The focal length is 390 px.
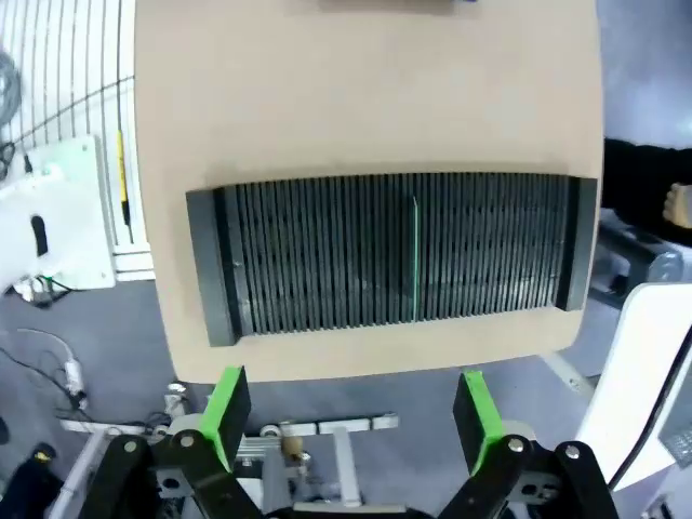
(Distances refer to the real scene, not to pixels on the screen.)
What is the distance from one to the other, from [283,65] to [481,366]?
4.956 ft

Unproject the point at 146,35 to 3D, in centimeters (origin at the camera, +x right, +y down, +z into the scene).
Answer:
(-22.8, -26.6, 34.2)

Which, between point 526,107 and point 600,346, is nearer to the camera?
point 526,107

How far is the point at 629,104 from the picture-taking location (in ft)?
4.161

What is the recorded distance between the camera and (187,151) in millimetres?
392

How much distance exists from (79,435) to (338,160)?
2.003 m

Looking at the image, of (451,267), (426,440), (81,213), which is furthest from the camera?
(426,440)

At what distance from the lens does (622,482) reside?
0.743 m

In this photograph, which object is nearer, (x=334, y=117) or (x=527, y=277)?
(x=334, y=117)

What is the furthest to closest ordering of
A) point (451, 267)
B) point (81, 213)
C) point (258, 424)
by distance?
point (258, 424)
point (81, 213)
point (451, 267)

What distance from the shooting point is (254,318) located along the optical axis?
0.438 m

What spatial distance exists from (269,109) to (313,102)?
0.156 ft

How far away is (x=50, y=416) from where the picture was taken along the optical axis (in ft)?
4.839

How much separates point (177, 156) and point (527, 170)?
1.375 ft

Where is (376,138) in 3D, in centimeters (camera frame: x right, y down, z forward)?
(3.3, -14.5, 41.4)

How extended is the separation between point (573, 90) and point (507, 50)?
0.110 meters

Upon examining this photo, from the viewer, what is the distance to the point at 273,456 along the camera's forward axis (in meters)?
1.442

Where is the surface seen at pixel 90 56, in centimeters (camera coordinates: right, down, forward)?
(-39.7, -32.8, 43.9)

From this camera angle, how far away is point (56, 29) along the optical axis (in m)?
0.413

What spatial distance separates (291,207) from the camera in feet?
1.327

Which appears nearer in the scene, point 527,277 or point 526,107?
point 526,107

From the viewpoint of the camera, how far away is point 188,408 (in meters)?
1.507

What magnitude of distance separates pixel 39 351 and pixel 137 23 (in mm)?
1714
